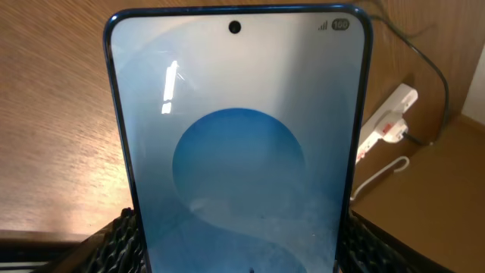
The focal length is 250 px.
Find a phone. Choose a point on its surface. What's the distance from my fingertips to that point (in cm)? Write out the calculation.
Where the fingertips would meet: at (240, 223), depth ≈ 9.5 cm
Phone: at (238, 79), depth ≈ 7.4 cm
Ahead = object depth - fingertip depth = 7.4 - 9.5 = -2.1 cm
Right of the fingertips ≈ 0.0 cm
Down from the fingertips ≈ -5.1 cm
Straight-line distance = √(ahead² + right² + down²) = √((-2.1)² + 0.0² + (-5.1)²) = 5.5 cm
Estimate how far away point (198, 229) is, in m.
0.089
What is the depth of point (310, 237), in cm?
9.0
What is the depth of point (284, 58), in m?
0.071
